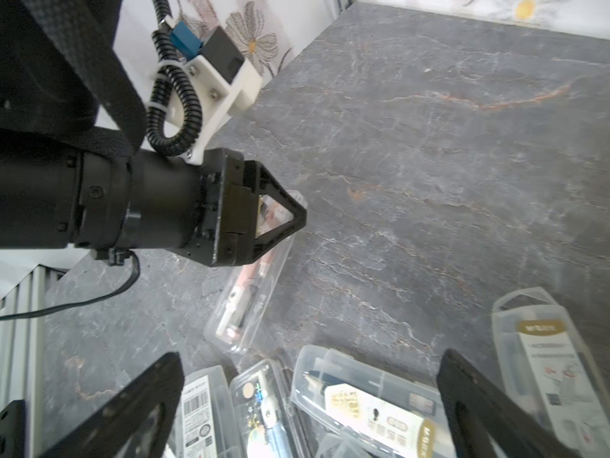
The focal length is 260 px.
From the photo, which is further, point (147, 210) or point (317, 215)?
point (317, 215)

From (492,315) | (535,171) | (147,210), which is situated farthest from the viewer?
(535,171)

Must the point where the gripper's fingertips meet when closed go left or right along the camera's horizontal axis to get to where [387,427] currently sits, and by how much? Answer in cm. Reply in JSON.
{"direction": "right", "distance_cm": 5.4}

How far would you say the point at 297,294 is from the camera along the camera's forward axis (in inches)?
10.31

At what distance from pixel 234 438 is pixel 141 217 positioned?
0.580ft

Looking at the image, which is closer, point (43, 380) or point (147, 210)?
point (147, 210)

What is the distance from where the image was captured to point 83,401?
305 millimetres

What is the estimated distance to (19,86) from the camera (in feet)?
0.265

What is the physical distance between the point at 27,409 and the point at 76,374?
7.2 cm

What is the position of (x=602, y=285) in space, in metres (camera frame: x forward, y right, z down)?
(0.179, 0.206, 0.037)

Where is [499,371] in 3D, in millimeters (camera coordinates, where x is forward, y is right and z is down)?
(181, 135, 92)

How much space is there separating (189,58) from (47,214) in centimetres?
10.7

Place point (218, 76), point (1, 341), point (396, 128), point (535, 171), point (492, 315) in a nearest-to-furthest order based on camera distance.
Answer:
1. point (218, 76)
2. point (492, 315)
3. point (535, 171)
4. point (396, 128)
5. point (1, 341)

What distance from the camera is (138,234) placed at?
0.445ft

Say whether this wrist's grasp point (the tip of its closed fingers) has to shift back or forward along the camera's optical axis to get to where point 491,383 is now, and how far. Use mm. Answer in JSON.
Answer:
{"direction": "back", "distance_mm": 20}

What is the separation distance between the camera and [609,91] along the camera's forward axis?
9.14 inches

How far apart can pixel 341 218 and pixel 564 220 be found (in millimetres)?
183

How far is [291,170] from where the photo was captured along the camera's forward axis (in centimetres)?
34.2

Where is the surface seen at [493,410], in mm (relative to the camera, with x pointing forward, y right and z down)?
(69, 50, 45)

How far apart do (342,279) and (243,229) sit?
129mm

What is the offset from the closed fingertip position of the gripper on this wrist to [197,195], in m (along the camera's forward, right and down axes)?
(0.057, -0.065, -0.067)

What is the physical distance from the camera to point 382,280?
0.776 feet

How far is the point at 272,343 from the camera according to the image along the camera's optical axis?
24.7 cm

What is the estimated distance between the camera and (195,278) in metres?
0.319

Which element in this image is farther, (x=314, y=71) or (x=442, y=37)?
(x=314, y=71)

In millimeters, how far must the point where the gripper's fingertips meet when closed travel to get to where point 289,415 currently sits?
140

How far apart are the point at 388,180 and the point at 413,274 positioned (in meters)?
0.101
